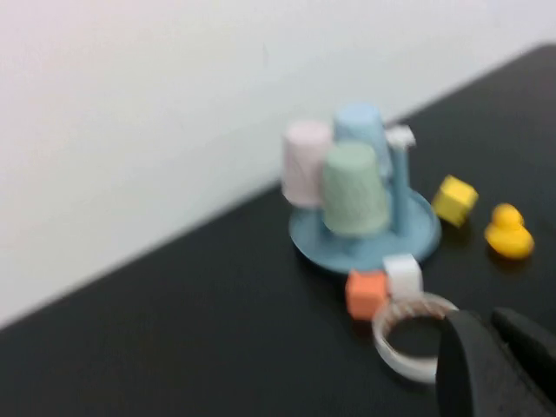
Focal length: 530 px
I need to know: is the stand located at (347, 257) over 30cm from the camera? Yes or no?
Yes
What's the distance to the surface at (407, 222) from the camera position?
68.8cm
how far away is the surface at (148, 21) from the camera in this shot
62.2cm
Given 100cm, is the surface at (263, 354) nearer the camera than that? Yes or no?
Yes
From this vantage point, how far off is the surface at (307, 263)?
67.2cm
Has the surface at (483, 168) got more than 51cm of space between it and the camera? Yes or no?
Yes
For this image, determine the depth of the surface at (536, 95).
99.5cm
